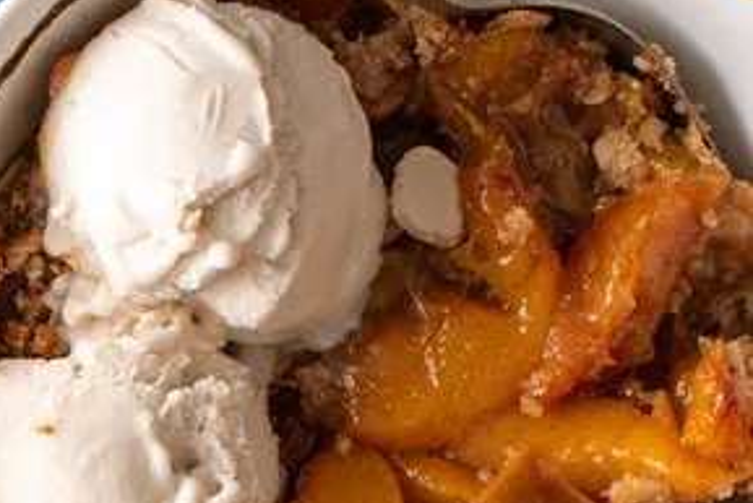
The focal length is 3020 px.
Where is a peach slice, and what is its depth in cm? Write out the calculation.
Position in the image: (459, 329)
Endpoints: (384, 449), (532, 201)
Apparent span = sqrt((532 - 384)^2 + (449 - 201)^2) = 289 px
Physical span: about 4.3 cm
Depth = focal length * physical span / apparent span = 3020 * 4.3 / 289 = 44.9 cm
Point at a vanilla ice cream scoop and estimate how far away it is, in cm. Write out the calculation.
Position in the image: (217, 170)
Endpoints: (84, 50), (363, 306)
Apparent span = sqrt((363 - 84)^2 + (306 - 50)^2) = 379 px
Physical span: about 5.5 cm
Depth = focal length * physical span / apparent span = 3020 * 5.5 / 379 = 43.8 cm
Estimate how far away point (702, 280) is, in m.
0.46
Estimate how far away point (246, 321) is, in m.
0.45
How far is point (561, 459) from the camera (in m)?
0.45
